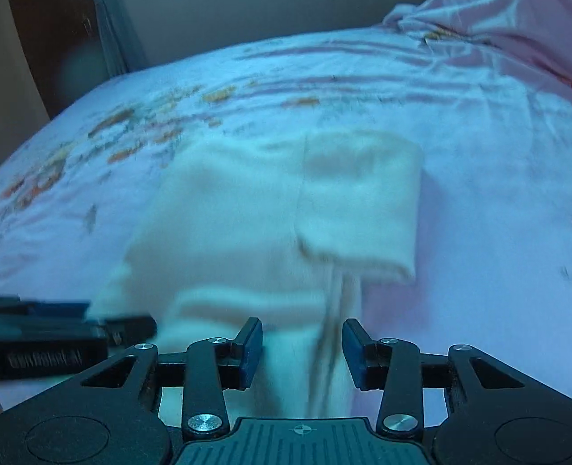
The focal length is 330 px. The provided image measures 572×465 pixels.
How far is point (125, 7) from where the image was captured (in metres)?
1.537

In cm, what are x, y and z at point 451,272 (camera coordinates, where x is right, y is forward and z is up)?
(10.5, 19.2, -2.5)

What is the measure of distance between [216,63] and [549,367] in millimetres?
969

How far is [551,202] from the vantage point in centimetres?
21.7

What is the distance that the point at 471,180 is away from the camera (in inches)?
10.00

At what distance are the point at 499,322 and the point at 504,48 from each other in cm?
56.1

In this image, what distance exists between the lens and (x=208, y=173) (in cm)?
27.2

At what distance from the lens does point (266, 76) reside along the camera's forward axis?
1.963 feet

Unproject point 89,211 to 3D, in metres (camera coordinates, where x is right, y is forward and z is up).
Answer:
(-0.236, 0.351, 0.027)

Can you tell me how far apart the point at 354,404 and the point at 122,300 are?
0.167 meters

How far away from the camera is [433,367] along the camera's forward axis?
0.269 feet

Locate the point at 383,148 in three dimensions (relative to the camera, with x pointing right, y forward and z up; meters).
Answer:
(0.083, 0.273, 0.073)

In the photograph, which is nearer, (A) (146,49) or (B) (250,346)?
(B) (250,346)

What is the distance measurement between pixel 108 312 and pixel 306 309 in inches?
5.40

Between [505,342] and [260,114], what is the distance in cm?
39.9

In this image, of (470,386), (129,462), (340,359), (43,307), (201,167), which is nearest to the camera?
(129,462)

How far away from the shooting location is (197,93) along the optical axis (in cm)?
60.9

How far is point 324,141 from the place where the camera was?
0.288m

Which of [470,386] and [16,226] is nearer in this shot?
[470,386]

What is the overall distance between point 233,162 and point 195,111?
297mm

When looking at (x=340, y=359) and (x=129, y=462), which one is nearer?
(x=129, y=462)

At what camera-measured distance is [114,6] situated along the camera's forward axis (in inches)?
57.71

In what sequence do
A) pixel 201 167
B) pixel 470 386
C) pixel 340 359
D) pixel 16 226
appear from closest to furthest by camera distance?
pixel 470 386
pixel 340 359
pixel 201 167
pixel 16 226
